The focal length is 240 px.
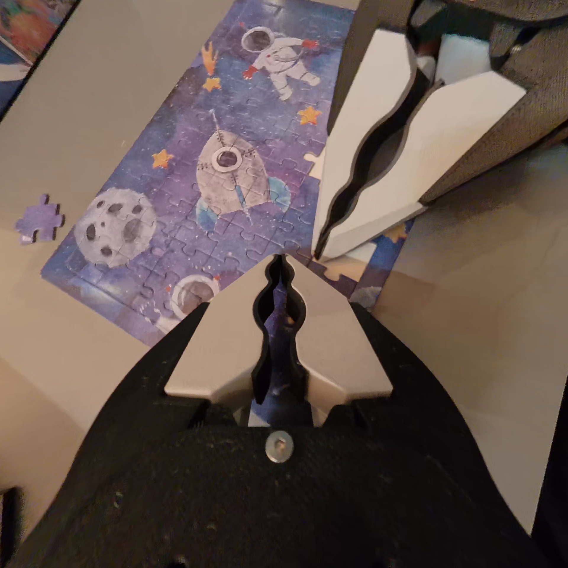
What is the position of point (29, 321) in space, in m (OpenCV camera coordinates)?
(-0.175, 0.026, 0.164)

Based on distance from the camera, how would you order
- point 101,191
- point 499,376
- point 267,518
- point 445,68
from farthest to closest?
point 101,191
point 499,376
point 445,68
point 267,518

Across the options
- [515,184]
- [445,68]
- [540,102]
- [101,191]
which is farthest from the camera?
[101,191]

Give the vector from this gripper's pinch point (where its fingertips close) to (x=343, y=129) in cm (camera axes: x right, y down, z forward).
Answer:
(2.8, -5.9, -4.0)

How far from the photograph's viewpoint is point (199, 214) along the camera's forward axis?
0.17 m

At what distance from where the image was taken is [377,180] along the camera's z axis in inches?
4.16

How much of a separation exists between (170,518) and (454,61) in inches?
6.43

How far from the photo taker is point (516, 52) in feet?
0.24

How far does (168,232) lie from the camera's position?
16.8 centimetres

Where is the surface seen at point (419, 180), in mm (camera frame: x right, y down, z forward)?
(54, -42, 95)

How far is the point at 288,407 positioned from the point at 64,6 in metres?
0.41

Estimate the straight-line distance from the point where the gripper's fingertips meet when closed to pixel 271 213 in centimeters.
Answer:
3.6

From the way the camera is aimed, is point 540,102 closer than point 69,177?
Yes

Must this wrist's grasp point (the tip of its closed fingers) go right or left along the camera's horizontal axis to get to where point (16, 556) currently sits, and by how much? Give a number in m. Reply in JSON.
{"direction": "left", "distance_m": 0.045}

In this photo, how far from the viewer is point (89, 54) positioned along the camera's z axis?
217 millimetres

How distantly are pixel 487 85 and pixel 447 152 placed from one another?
0.065 ft

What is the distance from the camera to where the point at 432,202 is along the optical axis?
0.320 feet

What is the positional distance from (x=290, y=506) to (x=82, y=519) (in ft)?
0.12

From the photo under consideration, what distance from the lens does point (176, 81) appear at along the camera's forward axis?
19.8 cm

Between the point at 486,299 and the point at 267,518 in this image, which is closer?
the point at 267,518

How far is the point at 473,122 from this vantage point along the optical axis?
3.20 inches

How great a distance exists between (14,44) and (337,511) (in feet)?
1.26

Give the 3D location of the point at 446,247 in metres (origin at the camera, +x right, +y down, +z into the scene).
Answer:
(0.099, -0.023, 0.146)

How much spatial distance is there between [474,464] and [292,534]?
4.1 centimetres

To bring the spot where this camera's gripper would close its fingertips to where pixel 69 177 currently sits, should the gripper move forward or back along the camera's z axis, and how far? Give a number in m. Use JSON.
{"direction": "forward", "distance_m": 0.036}

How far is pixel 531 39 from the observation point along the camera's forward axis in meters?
0.07

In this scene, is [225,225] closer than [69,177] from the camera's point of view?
Yes
